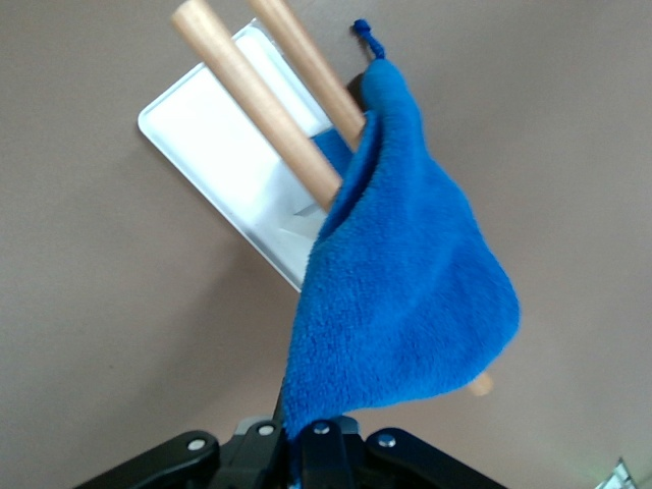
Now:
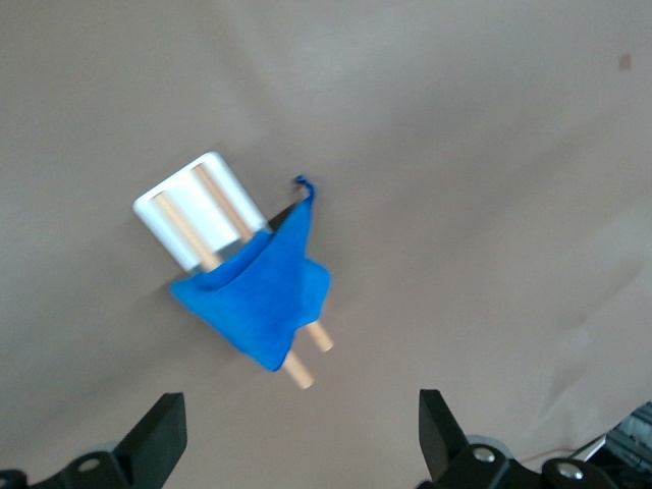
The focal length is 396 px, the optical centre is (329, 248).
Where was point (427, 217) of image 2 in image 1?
[557, 126]
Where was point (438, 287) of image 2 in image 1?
[577, 228]
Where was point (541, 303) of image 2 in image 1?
out of view
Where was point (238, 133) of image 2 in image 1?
out of view
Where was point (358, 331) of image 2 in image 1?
hidden
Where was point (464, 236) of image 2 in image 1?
[602, 152]
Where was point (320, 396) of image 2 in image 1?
[441, 406]
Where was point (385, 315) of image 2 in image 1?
[515, 275]
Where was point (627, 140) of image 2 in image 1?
out of view
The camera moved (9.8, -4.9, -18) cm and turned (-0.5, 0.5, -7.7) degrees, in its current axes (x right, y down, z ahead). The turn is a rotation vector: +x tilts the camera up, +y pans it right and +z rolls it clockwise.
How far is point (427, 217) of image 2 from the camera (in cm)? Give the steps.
Match in image 1: (557, 126)
Lens distortion: small
Without the rotation = (557, 126) rotated by (0.5, -0.5, 7.7) degrees = (567, 154)
Shift in x = 567 - 427 = 140 px
Pixels from centre = 567 - 329 = 238 px
Depth = (focal length · move right - pixels from centre · move ahead) / shift = (396 · 9.8 - 238 · (-18)) / 140 = (3880.8 - (-4284)) / 140 = 8164.8 / 140 = 58.3 cm
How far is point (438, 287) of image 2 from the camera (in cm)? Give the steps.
Match in image 1: (577, 228)
Lens distortion: small
Without the rotation = (577, 228) rotated by (0.5, -0.5, 7.7) degrees = (573, 258)
Shift in x = 573 - 438 = 135 px
Pixels from centre = 573 - 329 = 244 px
Depth = (focal length · move right - pixels from centre · move ahead) / shift = (396 · 9.8 - 244 · (-18)) / 135 = (3880.8 - (-4392)) / 135 = 8272.8 / 135 = 61.3 cm
